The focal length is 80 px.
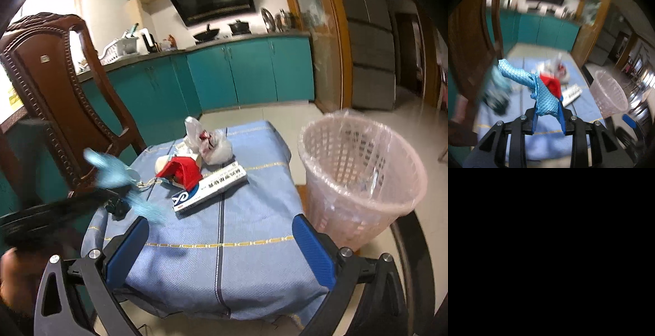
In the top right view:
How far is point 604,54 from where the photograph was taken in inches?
64.37

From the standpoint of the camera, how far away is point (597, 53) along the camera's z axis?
1.63 metres

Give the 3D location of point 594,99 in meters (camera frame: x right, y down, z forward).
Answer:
(0.193, 0.071, 0.291)

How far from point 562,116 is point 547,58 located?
4.642 ft

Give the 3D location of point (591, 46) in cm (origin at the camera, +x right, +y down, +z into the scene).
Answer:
(71.9, -62.5, 108.5)

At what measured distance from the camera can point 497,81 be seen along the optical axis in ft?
0.67

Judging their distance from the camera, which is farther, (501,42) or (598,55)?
(598,55)

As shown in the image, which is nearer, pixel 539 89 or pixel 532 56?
pixel 539 89

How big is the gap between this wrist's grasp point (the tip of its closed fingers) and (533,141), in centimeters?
11.9

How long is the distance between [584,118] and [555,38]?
171.1 cm

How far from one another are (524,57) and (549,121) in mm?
1267

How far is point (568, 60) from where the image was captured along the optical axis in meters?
1.56

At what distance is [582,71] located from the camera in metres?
1.35

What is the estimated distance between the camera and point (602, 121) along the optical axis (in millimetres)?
218

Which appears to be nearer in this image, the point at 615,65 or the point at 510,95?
the point at 510,95

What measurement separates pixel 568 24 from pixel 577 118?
181.5 centimetres

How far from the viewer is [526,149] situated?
0.450ft

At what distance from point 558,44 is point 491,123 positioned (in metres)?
1.84

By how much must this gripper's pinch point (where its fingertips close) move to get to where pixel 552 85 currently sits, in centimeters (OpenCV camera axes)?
(1.3, -2.7, 12.0)

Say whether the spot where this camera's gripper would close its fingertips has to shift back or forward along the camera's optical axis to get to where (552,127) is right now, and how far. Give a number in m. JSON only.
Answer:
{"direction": "forward", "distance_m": 0.063}

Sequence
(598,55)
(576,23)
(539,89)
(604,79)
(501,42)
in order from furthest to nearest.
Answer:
1. (598,55)
2. (576,23)
3. (604,79)
4. (501,42)
5. (539,89)

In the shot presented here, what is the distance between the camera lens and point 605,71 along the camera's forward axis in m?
1.80

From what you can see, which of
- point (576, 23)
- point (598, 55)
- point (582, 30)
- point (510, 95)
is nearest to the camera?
point (510, 95)

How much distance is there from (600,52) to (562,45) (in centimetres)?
101.6

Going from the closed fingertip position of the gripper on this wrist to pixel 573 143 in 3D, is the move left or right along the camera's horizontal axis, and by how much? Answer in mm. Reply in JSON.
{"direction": "right", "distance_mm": 21}

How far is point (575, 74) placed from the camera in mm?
396

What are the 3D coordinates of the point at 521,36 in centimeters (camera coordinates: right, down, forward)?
(-57.6, -102.2, 142.1)
